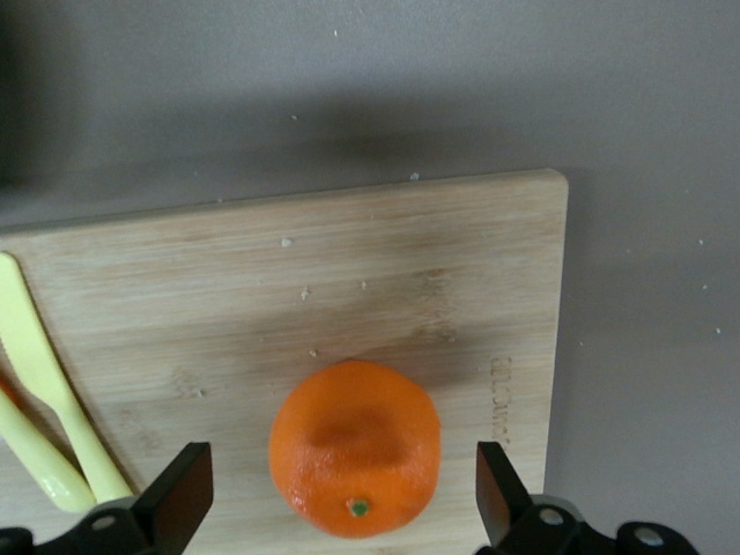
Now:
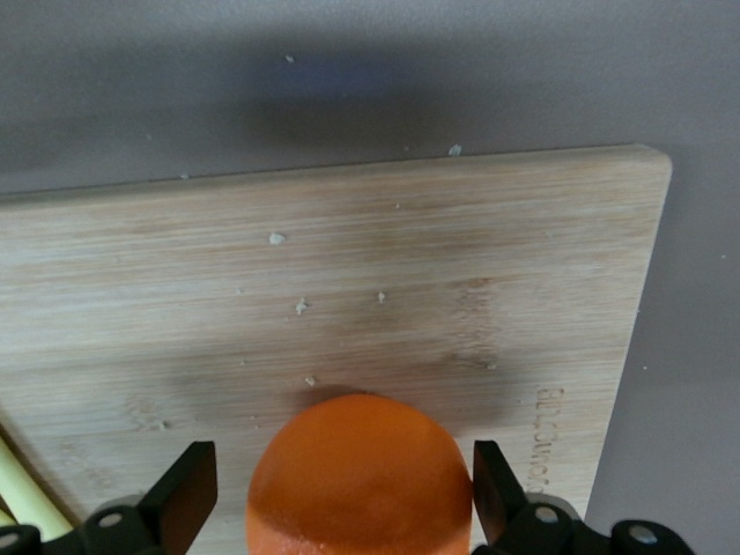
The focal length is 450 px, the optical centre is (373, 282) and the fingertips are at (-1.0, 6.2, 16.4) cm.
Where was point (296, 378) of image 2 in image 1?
[302, 351]
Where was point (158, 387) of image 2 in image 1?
[198, 361]
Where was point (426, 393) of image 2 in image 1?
[403, 363]
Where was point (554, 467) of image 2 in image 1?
[512, 427]
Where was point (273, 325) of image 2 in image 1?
[284, 308]
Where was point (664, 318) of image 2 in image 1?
[588, 301]
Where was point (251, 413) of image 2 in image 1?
[268, 381]
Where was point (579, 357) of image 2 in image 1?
[520, 331]
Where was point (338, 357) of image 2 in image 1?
[333, 334]
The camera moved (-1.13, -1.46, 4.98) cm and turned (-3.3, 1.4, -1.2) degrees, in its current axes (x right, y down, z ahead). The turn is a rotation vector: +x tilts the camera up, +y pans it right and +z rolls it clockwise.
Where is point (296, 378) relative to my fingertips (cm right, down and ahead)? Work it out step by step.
In image 1: (302, 351)
Lens distortion: small
Corrected for the turn = (302, 351) rotated by (3.3, -1.4, 1.2) degrees = (290, 323)
Disparity in y = 323 − 378 = -55 px
Pixels from centre = 323 − 282 = 41 px
Depth = (focal length × move down − pixels from centre × move ahead) / disparity = (450 × (-1.46) − 41 × 4.98) / (-55) = (-657 − 204.18) / (-55) = -861.18 / (-55) = 15.7 cm
Right of the camera = (x − centre x) × depth / focal length = (296 − 373) × 15.7 / 450 = -2.7 cm
Down from the camera = (y − centre y) × depth / focal length = (378 − 282) × 15.7 / 450 = 3.3 cm
Offset = (right, down, depth) − fingertips = (-2.7, 3.3, 15.7) − (-1.0, 6.2, 16.4) = (-1.7, -2.9, -0.7) cm
Would closing now pinch that exact spot? no
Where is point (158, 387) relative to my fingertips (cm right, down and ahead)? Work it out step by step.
In image 1: (198, 361)
Lens distortion: small
Corrected for the turn = (198, 361) rotated by (3.3, -1.4, 1.2) degrees = (185, 331)
Disparity in y = 331 − 387 = -56 px
Pixels from centre = 331 − 282 = 49 px
Depth = (focal length × move down − pixels from centre × move ahead) / disparity = (450 × (-1.46) − 49 × 4.98) / (-56) = (-657 − 244.02) / (-56) = -901.02 / (-56) = 16.1 cm
Right of the camera = (x − centre x) × depth / focal length = (158 − 373) × 16.1 / 450 = -7.7 cm
Down from the camera = (y − centre y) × depth / focal length = (387 − 282) × 16.1 / 450 = 3.8 cm
Offset = (right, down, depth) − fingertips = (-7.7, 3.8, 16.1) − (-1.0, 6.2, 16.4) = (-6.7, -2.4, -0.3) cm
Would closing now pinch that exact spot? no
